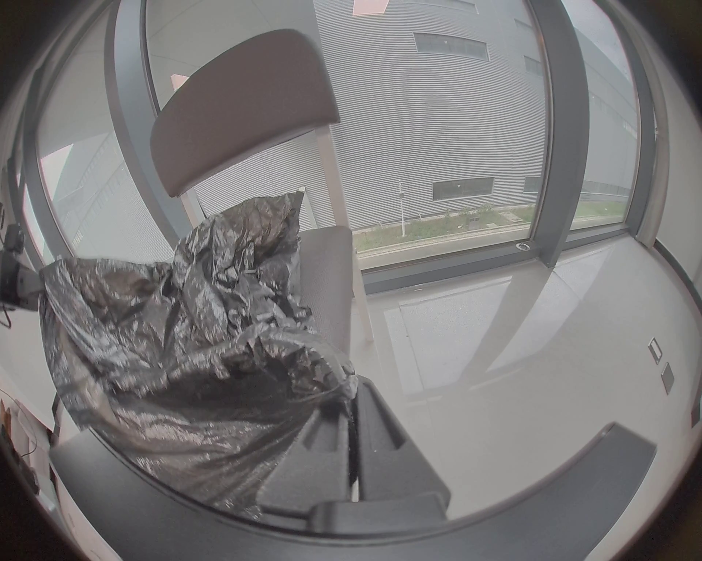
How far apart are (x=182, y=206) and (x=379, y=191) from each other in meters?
0.528

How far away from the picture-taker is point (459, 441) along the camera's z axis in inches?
11.99

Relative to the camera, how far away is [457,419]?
1.121ft

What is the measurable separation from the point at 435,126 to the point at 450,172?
156 millimetres

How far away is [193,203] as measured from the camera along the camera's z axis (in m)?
0.333

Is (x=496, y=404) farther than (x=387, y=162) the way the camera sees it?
No

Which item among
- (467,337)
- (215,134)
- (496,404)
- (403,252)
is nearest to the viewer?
(215,134)

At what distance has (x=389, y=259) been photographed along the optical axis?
69.2 cm

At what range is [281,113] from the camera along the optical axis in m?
0.201

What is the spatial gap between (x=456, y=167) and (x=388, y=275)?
44.1cm

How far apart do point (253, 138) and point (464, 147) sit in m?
0.590

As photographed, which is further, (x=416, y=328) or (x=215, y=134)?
(x=416, y=328)

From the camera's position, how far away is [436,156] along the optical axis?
0.482 m

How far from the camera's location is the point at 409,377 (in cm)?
45.5

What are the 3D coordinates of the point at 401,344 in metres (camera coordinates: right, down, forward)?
(0.156, 0.186, 0.528)

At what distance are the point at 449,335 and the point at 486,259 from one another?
358mm

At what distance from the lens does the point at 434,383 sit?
42.6 centimetres

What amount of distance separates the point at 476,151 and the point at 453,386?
2.297ft

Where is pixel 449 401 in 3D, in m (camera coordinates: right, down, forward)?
(0.248, 0.295, 0.382)

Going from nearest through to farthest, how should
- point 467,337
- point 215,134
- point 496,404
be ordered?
point 215,134 < point 496,404 < point 467,337

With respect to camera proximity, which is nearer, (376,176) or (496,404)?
(496,404)

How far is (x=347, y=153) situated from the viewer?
472 mm

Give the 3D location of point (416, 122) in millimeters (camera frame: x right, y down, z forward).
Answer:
(190, -444, 414)
